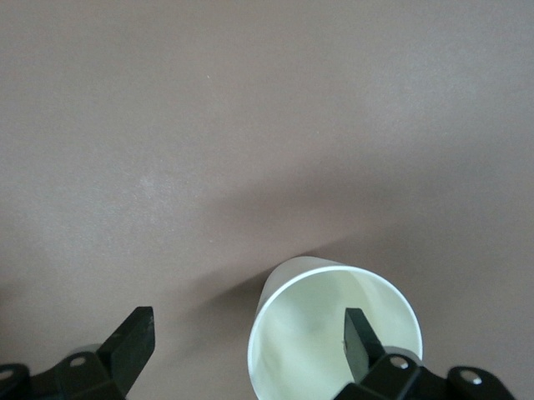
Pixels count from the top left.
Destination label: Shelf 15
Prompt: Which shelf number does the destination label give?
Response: Shelf 15

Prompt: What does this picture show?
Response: A white cup on a plain greyish surface, with the two black fingers of a gripper at the bottom edge.

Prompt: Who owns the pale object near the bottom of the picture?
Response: I can't tell who owns it from the photo.

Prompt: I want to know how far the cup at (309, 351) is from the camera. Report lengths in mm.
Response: 208 millimetres

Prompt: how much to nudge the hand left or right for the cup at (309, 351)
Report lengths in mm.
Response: Right by 36 millimetres

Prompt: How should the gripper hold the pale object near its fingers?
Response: Close the fingers gently on its wall so that it doesn't get crushed or slip.

